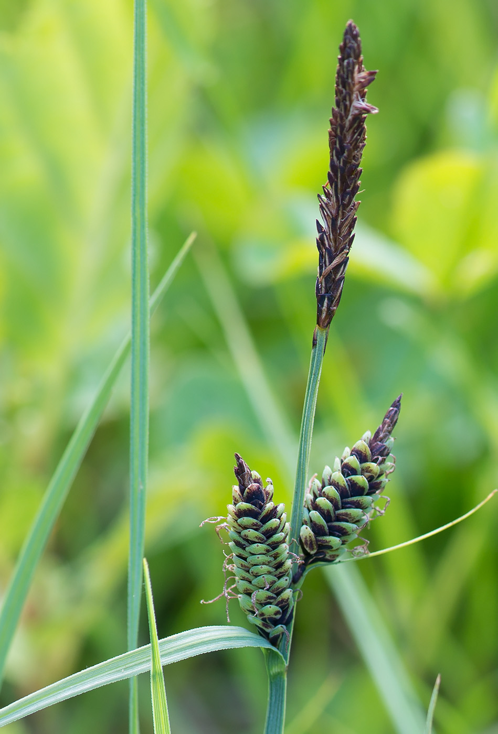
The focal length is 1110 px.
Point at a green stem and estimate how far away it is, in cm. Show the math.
Location: (294, 534)
Edges: (270, 731), (317, 326)
Span in the image = √((317 - 270)² + (731 - 326)²) = 408 px
Physical span ≈ 3.6 cm
Distance from the camera = focal length · physical span / span in the image = 1110 · 3.6 / 408 = 9.8 cm
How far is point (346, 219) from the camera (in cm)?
9.1
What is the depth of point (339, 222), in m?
0.092
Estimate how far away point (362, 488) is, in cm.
9.6
